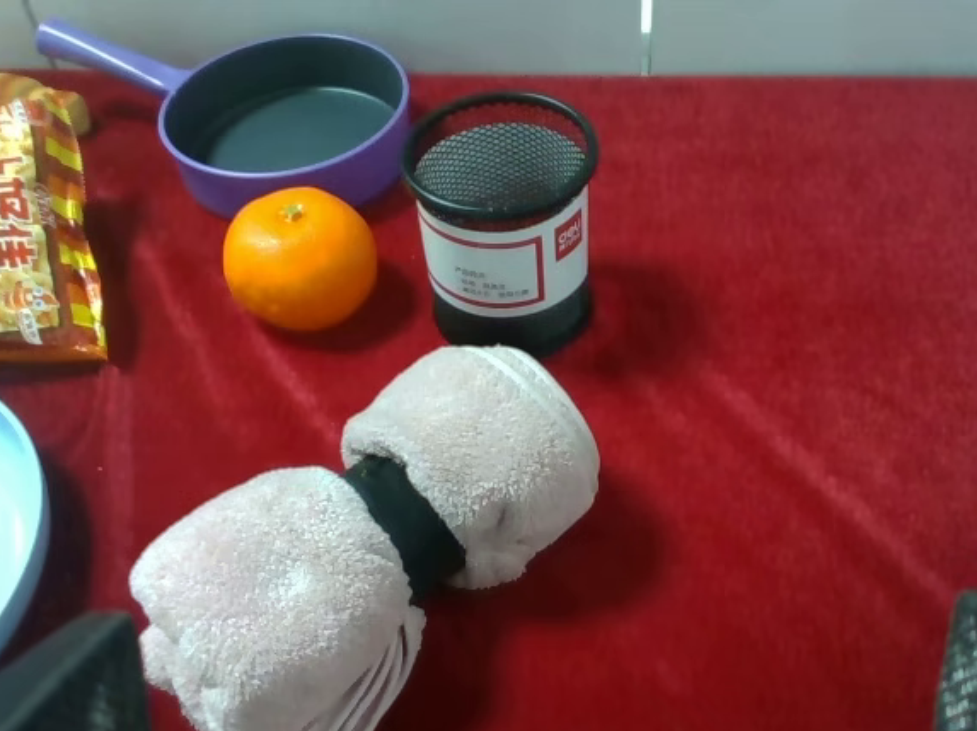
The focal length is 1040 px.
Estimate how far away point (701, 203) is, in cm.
57.0
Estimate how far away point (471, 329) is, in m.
0.494
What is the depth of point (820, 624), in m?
0.402
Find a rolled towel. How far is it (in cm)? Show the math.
Pixel: (370, 563)
Edge pixels: (187, 717), (534, 360)
Size in pixels = √((534 - 187)² + (717 - 360)²) = 498 px
Physical size ≈ 17.8 cm
Depth = focal length · physical size / size in pixels = 1040 · 17.8 / 498 = 37.2 cm
